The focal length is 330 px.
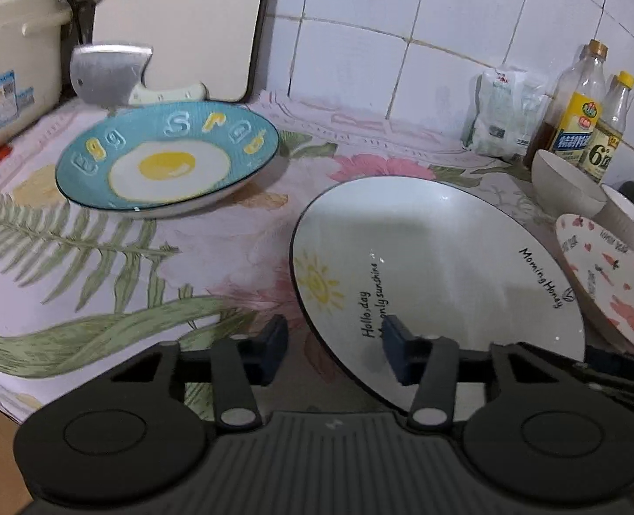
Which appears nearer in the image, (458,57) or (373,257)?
(373,257)

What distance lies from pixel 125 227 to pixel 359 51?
14.79 inches

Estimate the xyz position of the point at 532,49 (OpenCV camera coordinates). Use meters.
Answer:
(0.324, -0.312, 0.337)

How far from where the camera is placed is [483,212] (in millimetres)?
232

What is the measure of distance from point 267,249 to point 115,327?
4.31 inches

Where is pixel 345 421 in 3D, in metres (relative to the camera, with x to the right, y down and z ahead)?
(0.005, 0.033, 0.060)

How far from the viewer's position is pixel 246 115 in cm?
30.4

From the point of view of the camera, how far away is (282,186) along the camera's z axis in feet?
0.89

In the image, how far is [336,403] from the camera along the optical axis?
147 millimetres

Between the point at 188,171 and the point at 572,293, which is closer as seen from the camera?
the point at 572,293

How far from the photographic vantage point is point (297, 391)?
0.15 m

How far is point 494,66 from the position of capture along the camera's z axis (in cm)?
37.2

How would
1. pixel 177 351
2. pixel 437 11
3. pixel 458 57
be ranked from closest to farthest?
pixel 177 351
pixel 437 11
pixel 458 57

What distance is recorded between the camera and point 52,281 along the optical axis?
6.31 inches

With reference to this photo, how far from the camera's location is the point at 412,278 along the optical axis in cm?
20.6

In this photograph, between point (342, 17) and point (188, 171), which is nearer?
point (188, 171)

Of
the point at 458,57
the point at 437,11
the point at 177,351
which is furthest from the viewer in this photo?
the point at 458,57

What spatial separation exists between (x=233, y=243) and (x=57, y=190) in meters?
0.19

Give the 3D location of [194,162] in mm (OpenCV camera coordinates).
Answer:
(-111, -84, 270)

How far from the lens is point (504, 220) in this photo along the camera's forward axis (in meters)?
0.23

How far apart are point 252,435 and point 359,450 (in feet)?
0.07

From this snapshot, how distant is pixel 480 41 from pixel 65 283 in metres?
0.55

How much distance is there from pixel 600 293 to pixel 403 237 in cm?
22.1
